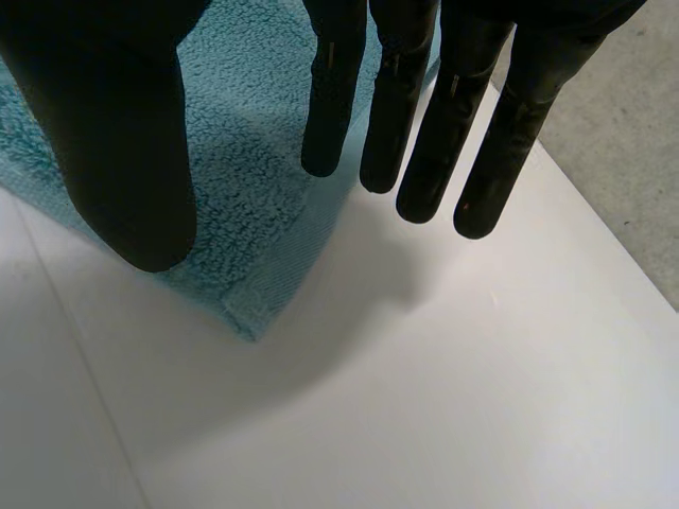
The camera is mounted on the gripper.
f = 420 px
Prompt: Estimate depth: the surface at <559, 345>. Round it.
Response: The surface at <559, 345> sits about 31 centimeters away.

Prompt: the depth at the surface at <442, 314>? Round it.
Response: 27 centimeters, roughly.

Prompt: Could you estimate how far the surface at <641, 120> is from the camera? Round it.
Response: It's about 45 centimeters away.

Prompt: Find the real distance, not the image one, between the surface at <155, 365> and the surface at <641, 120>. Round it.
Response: About 53 centimeters apart.

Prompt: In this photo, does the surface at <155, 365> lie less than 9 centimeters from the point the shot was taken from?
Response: No.

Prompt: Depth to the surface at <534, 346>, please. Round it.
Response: 29 centimeters or so.

